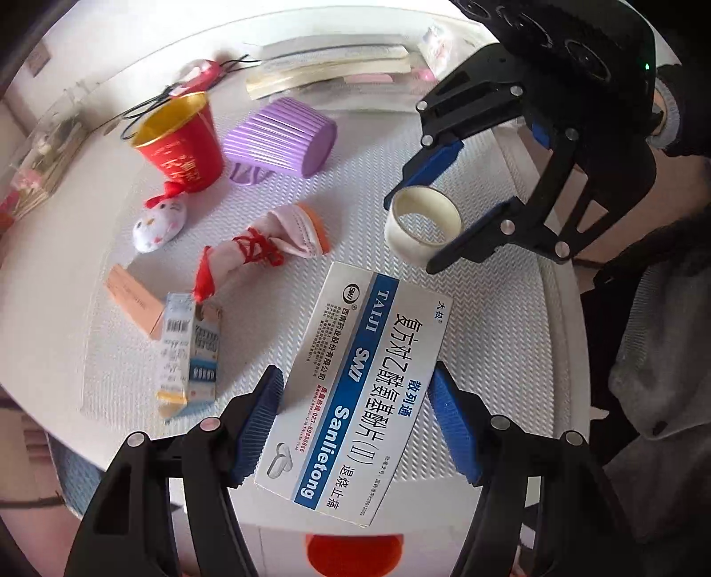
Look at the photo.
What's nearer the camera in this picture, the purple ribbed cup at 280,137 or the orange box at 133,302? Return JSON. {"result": "purple ribbed cup"}
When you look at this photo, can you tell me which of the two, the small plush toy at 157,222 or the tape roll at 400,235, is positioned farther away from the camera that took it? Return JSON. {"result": "small plush toy"}
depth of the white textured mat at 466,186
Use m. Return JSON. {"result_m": 0.192}
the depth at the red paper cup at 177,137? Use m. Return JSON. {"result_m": 0.140}
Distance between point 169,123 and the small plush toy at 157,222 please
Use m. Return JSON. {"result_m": 0.090}
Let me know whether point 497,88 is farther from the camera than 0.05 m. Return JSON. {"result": true}
